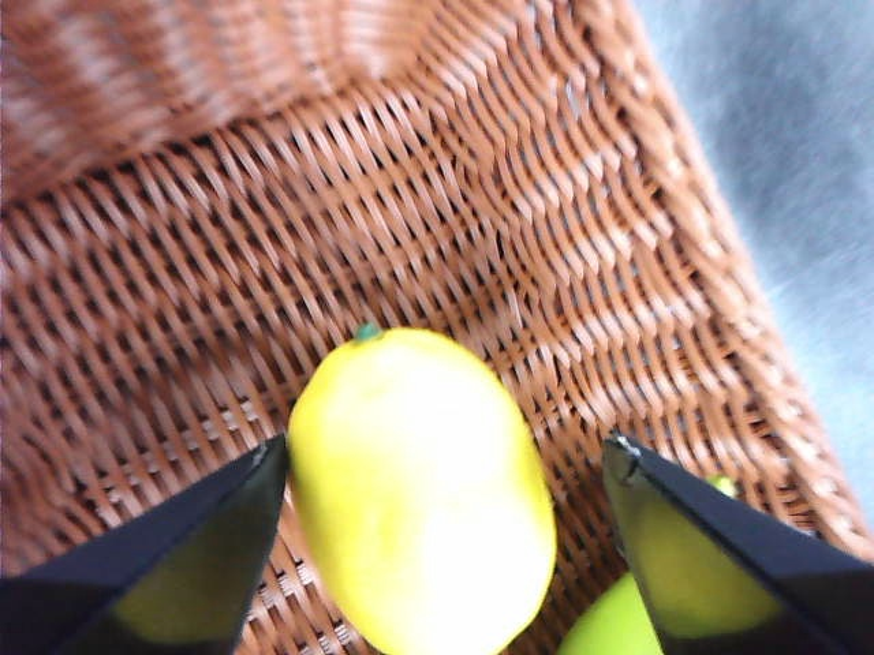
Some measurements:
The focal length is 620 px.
Prompt: For the tool to point directly at the basket at (411, 179), does it move up or down in the camera picture?
Response: up

Prompt: From the camera, how far is the small bright yellow oval lemon at (417, 493) (centimetres)? Digits only.
Response: 12.1

Prompt: Is the basket at (411, 179) sitting left or right of the fingertips?
Response: left

Prompt: What horizontal-and-vertical displacement aligns the gripper with the small bright yellow oval lemon at (417, 493) (centimetres)? Digits only. Use signs: + is right and up.
Response: -0.6, -0.1

Prompt: 10 cm forward along the gripper axis — would that still leave it short of the basket at (411, 179)? Answer yes or no.
Response: No.

